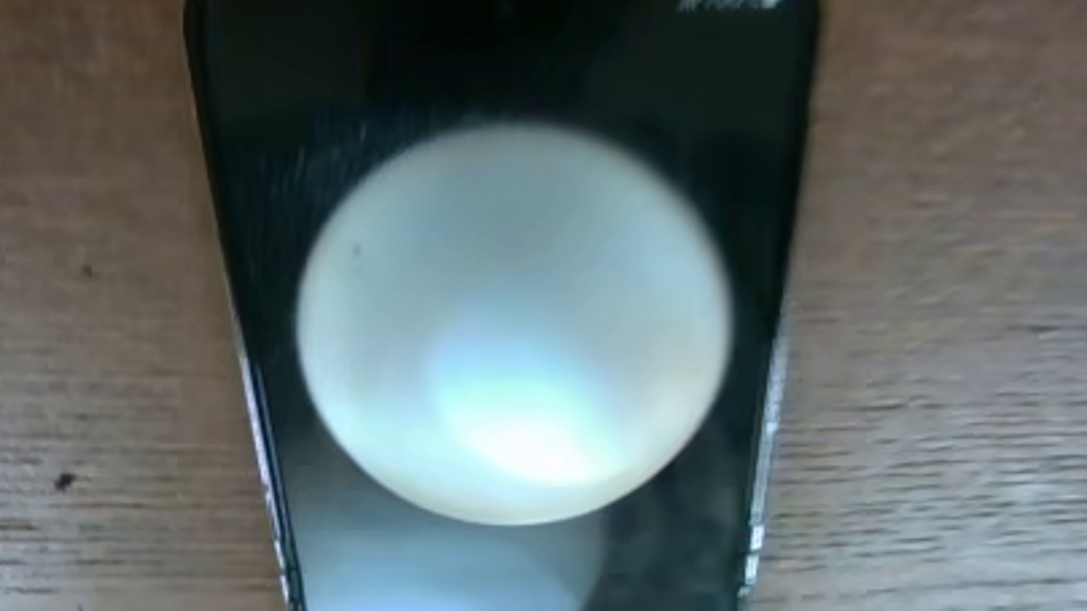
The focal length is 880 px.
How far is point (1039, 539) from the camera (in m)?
0.143
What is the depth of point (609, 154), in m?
0.109
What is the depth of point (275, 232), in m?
0.112
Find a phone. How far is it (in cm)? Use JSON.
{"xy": [482, 79], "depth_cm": 10.4}
